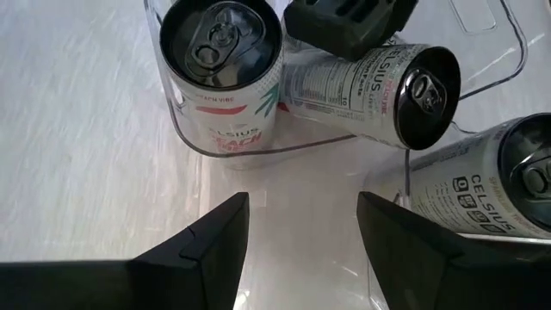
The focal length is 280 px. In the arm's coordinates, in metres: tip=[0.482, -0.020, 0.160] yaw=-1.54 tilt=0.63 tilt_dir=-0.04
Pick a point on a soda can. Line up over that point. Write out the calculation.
Soda can: pixel (220, 34)
Going straight down, the gripper lands at: (281, 220)
Error right in the image ~ -0.038 m
Error up in the image ~ 0.076 m
Image right, in the arm's axes = (cos(yaw), sin(yaw)) = (cos(-1.54), sin(-1.54)) = (0.031, -1.000)
Image up, in the arm's axes = (-sin(yaw), cos(yaw)) = (1.000, 0.031)
Move = error right * image right + error up * image up = -0.038 * (0.031, -1.000) + 0.076 * (1.000, 0.031) = (0.075, 0.040) m
New position = tip + move = (0.482, -0.020) + (0.075, 0.040) = (0.557, 0.020) m
Length of the move = sqrt(0.075**2 + 0.040**2) = 0.085 m
Lined up to begin with (within 0.02 m)? 0.085 >= 0.02, so no
